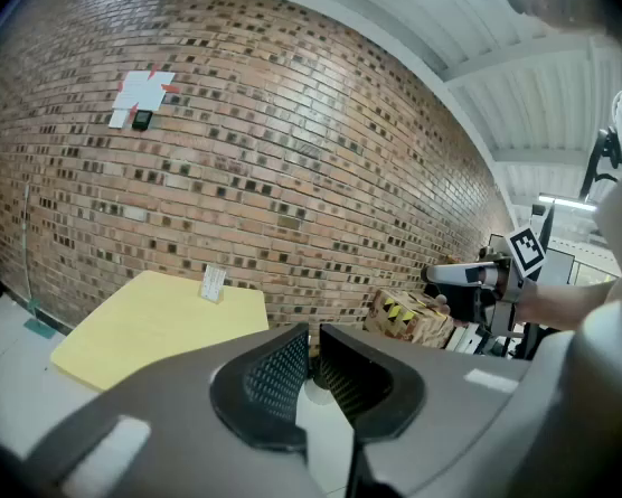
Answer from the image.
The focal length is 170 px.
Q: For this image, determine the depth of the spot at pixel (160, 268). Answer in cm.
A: ~65.3 cm
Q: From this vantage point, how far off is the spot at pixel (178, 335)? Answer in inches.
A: ~15.9 in
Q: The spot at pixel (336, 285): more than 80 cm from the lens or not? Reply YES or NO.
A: YES
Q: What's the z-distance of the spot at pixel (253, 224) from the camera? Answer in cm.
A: ~75.8 cm
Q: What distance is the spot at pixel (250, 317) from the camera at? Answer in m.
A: ~0.619 m
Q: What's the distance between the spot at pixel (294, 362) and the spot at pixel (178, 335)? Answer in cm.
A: ~54.2 cm
